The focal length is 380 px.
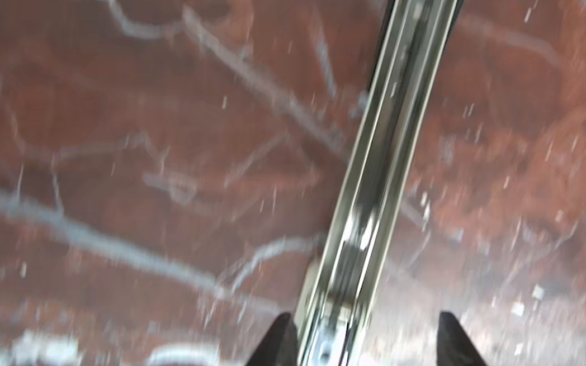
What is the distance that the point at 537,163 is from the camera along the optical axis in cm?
15.1

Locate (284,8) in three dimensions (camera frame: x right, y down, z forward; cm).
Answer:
(-0.3, -7.3, 16.3)

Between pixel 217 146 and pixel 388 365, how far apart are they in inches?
4.79

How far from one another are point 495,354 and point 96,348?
0.184 metres

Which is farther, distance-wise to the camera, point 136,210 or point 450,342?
point 136,210

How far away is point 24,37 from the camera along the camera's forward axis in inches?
7.45

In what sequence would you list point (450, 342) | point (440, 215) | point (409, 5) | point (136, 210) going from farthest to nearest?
point (136, 210) → point (440, 215) → point (409, 5) → point (450, 342)

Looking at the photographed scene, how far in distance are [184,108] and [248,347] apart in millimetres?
106

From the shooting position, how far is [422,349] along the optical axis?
17.6 cm

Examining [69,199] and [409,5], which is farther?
[69,199]

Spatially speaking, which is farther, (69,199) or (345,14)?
(69,199)

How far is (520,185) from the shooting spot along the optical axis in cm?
15.4

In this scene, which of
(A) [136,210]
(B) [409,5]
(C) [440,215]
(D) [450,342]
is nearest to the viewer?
(D) [450,342]

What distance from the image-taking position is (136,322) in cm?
20.2

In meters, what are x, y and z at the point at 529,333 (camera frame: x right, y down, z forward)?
(0.108, 0.064, 0.165)

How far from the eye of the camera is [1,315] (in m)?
0.214

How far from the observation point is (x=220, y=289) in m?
0.191

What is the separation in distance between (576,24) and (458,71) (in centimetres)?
5.6

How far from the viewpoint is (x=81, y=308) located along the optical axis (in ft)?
0.675

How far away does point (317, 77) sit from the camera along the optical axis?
0.165 meters

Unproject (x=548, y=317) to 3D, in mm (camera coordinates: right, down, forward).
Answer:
(116, 57, 162)

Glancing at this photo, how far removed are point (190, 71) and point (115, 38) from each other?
3.7 centimetres

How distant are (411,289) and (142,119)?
0.142 meters
